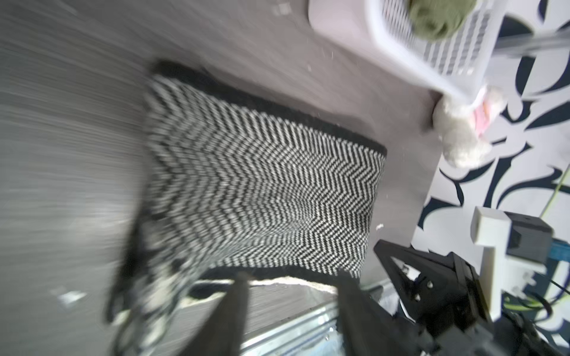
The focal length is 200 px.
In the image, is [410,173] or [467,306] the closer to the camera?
[467,306]

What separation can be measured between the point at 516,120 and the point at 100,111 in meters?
0.898

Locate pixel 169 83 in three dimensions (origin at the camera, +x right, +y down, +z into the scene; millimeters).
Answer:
(-90, -64, 152)

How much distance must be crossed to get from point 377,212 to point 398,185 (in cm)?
9.2

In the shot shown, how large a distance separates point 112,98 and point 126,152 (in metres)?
0.035

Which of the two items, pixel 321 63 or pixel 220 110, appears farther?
pixel 321 63

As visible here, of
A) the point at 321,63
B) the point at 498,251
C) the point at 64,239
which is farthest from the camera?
the point at 321,63

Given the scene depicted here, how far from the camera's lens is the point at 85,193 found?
0.460 feet

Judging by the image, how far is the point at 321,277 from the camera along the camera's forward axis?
281 mm

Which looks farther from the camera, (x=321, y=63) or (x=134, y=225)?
(x=321, y=63)

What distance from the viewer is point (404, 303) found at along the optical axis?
0.223 meters

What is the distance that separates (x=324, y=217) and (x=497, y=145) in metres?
0.660

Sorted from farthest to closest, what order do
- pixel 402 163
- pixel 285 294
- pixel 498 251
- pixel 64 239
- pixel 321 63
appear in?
pixel 402 163 > pixel 285 294 > pixel 321 63 > pixel 498 251 > pixel 64 239

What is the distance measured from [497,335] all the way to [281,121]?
279 millimetres

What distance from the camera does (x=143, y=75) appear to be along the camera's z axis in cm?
14.4

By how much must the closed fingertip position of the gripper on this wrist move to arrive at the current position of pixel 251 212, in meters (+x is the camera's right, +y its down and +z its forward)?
(-0.039, -0.010, 0.119)

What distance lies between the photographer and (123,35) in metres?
0.132

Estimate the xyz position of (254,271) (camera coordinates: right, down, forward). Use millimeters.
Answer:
(-39, 110, 237)

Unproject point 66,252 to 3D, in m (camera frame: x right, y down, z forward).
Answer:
(-0.158, 0.053, 0.142)

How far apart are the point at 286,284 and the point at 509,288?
0.824 feet

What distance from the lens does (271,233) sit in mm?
236

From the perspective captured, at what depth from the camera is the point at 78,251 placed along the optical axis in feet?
0.478

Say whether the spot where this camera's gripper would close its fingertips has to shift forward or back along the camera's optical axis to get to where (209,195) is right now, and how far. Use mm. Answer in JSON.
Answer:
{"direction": "forward", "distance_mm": 91}

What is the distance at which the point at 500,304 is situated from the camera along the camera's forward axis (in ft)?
0.593

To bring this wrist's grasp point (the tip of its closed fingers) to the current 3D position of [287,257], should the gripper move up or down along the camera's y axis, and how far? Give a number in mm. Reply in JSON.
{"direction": "down", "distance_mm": 53}

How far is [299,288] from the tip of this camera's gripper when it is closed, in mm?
271

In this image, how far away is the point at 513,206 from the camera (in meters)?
0.547
